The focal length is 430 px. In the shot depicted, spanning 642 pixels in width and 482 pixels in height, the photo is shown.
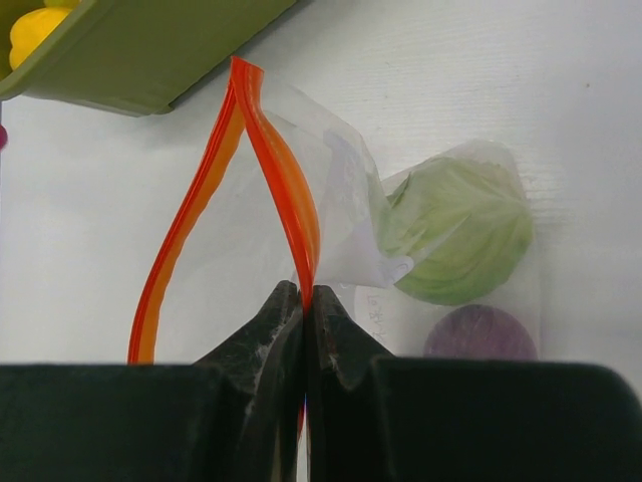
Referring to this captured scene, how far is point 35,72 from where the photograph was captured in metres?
0.31

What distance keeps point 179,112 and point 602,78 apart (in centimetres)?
37.9

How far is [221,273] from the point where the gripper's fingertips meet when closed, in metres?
0.29

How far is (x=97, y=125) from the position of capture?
51.1 centimetres

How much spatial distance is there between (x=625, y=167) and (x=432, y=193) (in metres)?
0.13

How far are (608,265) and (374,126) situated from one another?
20.0 cm

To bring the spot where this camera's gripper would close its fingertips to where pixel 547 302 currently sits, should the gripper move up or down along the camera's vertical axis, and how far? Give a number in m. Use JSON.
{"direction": "down", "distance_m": 0.026}

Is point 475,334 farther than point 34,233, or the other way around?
point 34,233

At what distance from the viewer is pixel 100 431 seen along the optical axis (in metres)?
0.03

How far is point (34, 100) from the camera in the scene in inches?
22.28

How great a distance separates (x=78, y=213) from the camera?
52.4 centimetres

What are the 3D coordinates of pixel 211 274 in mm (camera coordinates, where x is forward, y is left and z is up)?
(432, 110, -34)

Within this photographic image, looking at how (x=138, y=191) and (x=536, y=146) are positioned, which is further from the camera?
(x=138, y=191)

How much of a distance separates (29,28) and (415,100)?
32.7cm

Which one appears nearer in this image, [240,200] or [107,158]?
[240,200]

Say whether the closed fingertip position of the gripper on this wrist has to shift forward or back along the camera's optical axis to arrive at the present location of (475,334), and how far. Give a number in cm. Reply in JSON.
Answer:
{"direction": "forward", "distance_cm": 18.1}

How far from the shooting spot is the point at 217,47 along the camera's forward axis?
38.7 cm

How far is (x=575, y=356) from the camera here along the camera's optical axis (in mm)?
303

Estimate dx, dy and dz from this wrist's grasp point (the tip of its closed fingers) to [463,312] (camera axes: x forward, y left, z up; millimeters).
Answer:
(185, -115, -37)

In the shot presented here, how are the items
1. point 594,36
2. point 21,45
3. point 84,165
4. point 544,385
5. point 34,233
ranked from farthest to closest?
point 34,233
point 84,165
point 21,45
point 594,36
point 544,385

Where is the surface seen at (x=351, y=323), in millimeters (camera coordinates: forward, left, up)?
(105, -7, -20)

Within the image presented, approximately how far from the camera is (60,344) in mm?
537

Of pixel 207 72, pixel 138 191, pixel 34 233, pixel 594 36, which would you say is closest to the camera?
pixel 594 36

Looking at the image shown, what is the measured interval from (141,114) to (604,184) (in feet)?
1.36

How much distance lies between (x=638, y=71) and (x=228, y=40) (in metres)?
0.32

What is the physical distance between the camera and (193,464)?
0.115 ft

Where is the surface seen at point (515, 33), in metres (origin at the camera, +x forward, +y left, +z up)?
(0.320, -0.143, 0.153)
